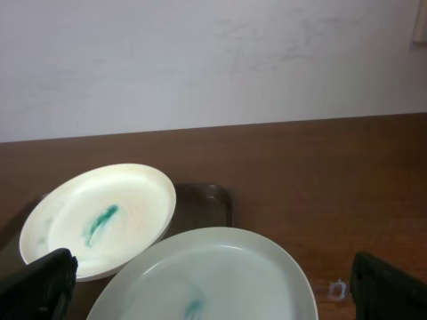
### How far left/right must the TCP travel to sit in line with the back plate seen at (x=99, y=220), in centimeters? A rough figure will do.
14 cm to the left

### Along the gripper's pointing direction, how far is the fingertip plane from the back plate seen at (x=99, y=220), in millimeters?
230 mm

